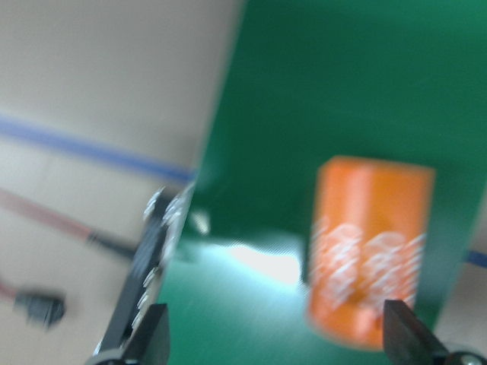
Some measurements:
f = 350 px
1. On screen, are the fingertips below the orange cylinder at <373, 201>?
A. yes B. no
A. yes
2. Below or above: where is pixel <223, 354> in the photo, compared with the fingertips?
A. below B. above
A. below
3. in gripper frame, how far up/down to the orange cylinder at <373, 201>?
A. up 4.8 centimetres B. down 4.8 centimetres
A. up 4.8 centimetres
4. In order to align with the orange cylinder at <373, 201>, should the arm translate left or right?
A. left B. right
B. right
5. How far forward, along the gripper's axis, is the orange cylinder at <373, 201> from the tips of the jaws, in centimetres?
1.1 centimetres.
